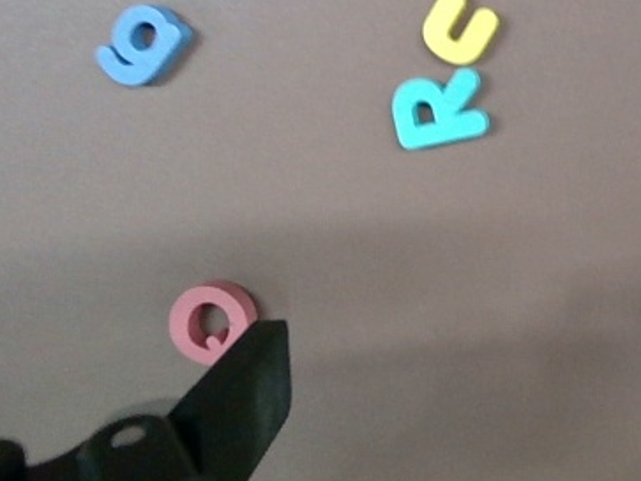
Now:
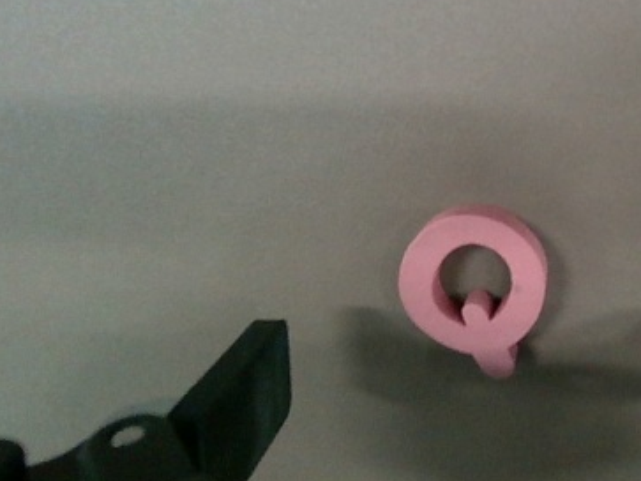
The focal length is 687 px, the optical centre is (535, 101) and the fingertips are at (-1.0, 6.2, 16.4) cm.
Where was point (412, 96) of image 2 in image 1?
[161, 225]
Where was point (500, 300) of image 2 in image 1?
[234, 333]
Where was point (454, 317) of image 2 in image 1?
[202, 346]
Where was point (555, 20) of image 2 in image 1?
[228, 171]
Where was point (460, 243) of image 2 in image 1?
[198, 303]
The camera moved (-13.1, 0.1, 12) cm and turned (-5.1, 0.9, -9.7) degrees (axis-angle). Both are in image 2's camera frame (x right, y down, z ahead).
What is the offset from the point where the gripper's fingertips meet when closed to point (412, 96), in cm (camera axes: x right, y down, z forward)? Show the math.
Match in image 1: (161, 225)
Lens distortion: small
With the camera's turn undone = (161, 225) rotated by (5.1, -0.9, 9.7) degrees = (140, 98)
Disparity in x = 140 - 412 = -272 px
Pixels from centre = 140 - 535 = -395 px
Depth = (focal length · move right - pixels from centre · move ahead) / disparity = (687 · (-13.1) - (-395) · 12) / (-272) = (-8999.7 - (-4740)) / (-272) = -4259.7 / (-272) = 15.7 cm
Right of the camera = (x - centre x) · depth / focal length = (412 - 535) · 15.7 / 687 = -2.8 cm
Down from the camera = (y - centre y) · depth / focal length = (96 - 101) · 15.7 / 687 = -0.1 cm
From the fingertips = (right, down, depth) - fingertips = (-2.8, -0.1, 15.7) - (-1.0, 6.2, 16.4) = (-1.8, -6.3, -0.7) cm
If I closed now, would that point be between the fingertips? no
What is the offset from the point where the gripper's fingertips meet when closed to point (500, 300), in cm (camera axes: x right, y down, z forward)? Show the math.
Match in image 1: (234, 333)
Lens distortion: small
With the camera's turn undone = (234, 333) rotated by (5.1, -0.9, 9.7) degrees = (199, 215)
Disparity in x = 199 - 500 = -301 px
Pixels from centre = 199 - 535 = -336 px
Depth = (focal length · move right - pixels from centre · move ahead) / disparity = (687 · (-13.1) - (-336) · 12) / (-301) = (-8999.7 - (-4032)) / (-301) = -4967.7 / (-301) = 16.5 cm
Right of the camera = (x - centre x) · depth / focal length = (500 - 535) · 16.5 / 687 = -0.8 cm
Down from the camera = (y - centre y) · depth / focal length = (300 - 101) · 16.5 / 687 = 4.8 cm
From the fingertips = (right, down, depth) - fingertips = (-0.8, 4.8, 16.5) - (-1.0, 6.2, 16.4) = (0.2, -1.4, 0.1) cm
If I closed now, would that point be between the fingertips? maybe
